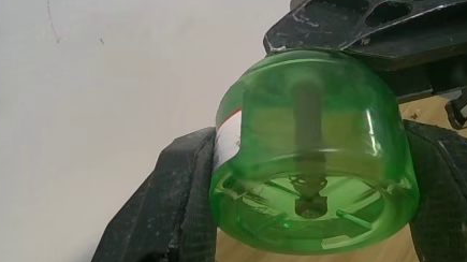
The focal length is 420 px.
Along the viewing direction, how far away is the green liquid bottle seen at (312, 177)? Roughly 7.4cm
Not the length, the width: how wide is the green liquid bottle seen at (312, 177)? Roughly 3.6cm
